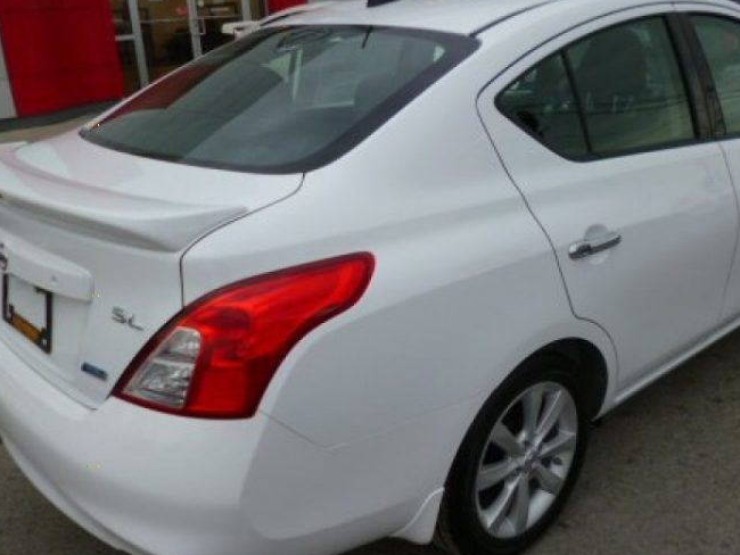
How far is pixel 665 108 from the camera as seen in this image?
2.75 meters

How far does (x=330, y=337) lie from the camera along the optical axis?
173cm

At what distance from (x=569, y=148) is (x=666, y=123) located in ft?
1.91

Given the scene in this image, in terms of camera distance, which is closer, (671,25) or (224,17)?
(671,25)

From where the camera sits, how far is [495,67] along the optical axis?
7.27 ft

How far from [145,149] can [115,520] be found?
1060 millimetres

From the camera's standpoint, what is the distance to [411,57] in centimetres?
232

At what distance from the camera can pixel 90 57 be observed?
10.7 meters

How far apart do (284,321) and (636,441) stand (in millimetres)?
1863

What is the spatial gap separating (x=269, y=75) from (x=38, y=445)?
130 centimetres

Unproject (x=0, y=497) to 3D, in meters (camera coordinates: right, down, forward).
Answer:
(-1.29, 0.77, 2.84)

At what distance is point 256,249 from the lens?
173 cm

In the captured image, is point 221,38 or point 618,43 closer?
point 618,43

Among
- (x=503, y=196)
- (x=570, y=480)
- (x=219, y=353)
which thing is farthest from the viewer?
(x=570, y=480)

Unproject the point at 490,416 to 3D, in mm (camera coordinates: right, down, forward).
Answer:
(318, 369, 2099)

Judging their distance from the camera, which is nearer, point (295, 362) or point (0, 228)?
point (295, 362)

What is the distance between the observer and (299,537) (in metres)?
1.83

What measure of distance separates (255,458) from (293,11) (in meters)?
2.13

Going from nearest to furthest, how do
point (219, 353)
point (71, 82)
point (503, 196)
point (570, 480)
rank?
point (219, 353)
point (503, 196)
point (570, 480)
point (71, 82)

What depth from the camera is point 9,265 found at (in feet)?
7.14

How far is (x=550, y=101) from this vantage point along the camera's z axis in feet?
7.72

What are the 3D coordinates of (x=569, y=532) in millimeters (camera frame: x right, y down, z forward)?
(642, 821, 2528)

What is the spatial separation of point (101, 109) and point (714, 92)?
376 inches
